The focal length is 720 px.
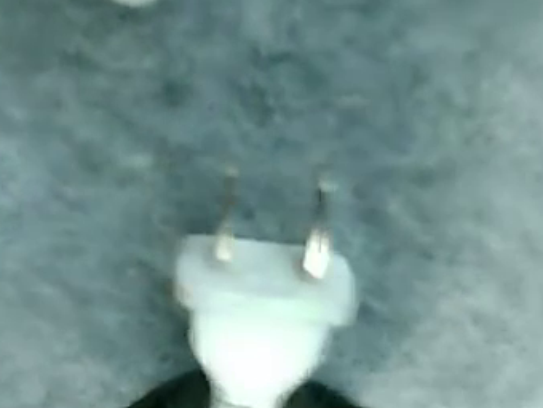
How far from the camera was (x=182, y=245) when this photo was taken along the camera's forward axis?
0.339 feet

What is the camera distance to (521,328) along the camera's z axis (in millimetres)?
107

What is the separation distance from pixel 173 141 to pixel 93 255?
0.069 ft

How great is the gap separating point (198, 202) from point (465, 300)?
4.2 cm

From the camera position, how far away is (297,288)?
0.322 ft

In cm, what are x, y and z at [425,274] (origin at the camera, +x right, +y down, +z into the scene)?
(2.2, 1.0, 10.4)

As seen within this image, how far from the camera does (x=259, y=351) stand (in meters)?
0.10

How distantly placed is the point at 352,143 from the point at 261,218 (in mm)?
17

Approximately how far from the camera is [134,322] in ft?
0.35

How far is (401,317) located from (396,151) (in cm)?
2.6

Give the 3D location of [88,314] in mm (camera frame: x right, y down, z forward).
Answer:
(-27, 17, 107)

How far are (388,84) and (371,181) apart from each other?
13mm

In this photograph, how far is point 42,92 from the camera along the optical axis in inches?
3.75

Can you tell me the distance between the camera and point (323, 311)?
98 mm

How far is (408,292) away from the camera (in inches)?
4.14

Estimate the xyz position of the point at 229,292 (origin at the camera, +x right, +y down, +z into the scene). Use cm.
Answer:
(-0.6, 1.2, 9.7)

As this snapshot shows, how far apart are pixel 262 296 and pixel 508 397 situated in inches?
1.79

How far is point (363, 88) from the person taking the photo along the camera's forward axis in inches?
3.71
